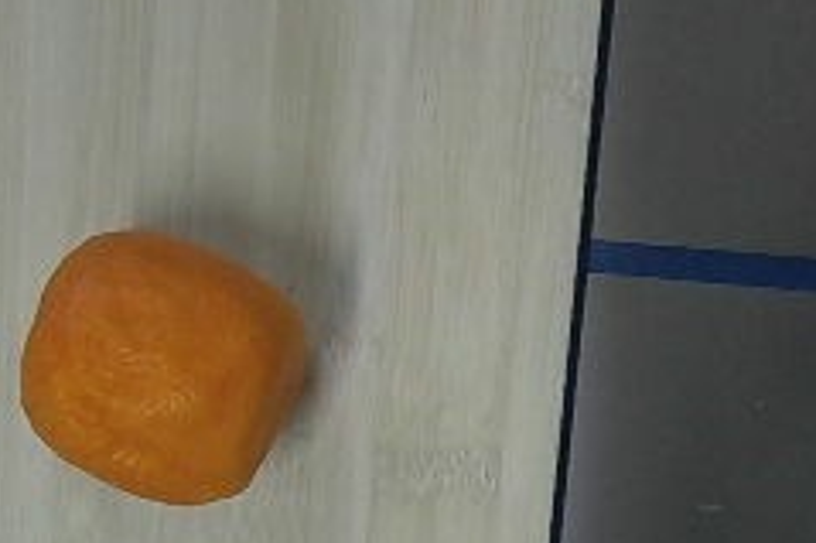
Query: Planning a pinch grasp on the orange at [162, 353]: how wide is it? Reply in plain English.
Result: The width of the orange at [162, 353] is 71 mm.
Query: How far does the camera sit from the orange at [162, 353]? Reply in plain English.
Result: The scene depth at the orange at [162, 353] is 411 mm.
